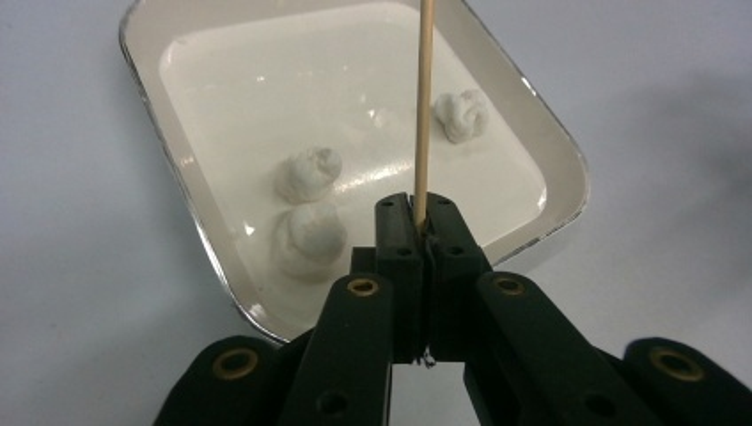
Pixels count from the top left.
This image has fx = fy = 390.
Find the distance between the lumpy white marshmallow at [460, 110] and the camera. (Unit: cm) 16.3 cm
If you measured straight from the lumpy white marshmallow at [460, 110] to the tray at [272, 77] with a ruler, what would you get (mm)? 81 mm
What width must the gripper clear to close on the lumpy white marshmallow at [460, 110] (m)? 0.020 m
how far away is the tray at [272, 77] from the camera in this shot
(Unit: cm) 16.2 cm
